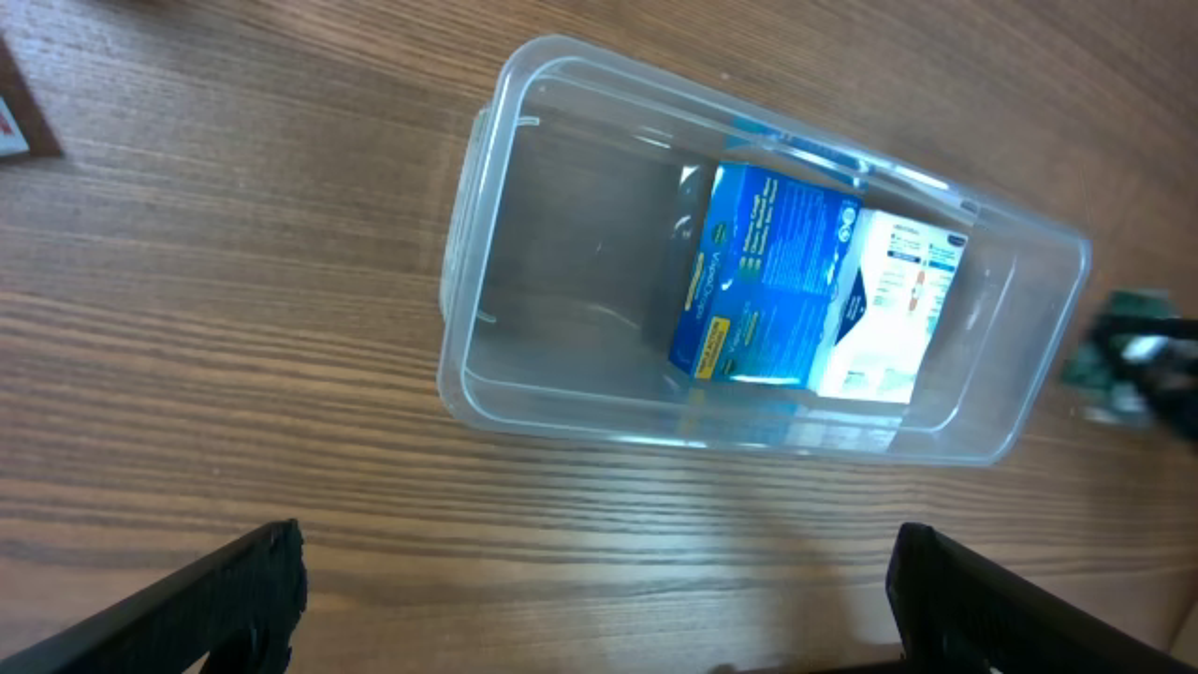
(1) I'm curious how wide the blue box @ 759,321 is. Measure in centimetres. Format: JSON
Solution: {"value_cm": 8.3}
(2) Estimate how far from the lens the blue box @ 759,321 is. Measure in centimetres. Format: JSON
Solution: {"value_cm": 31.8}
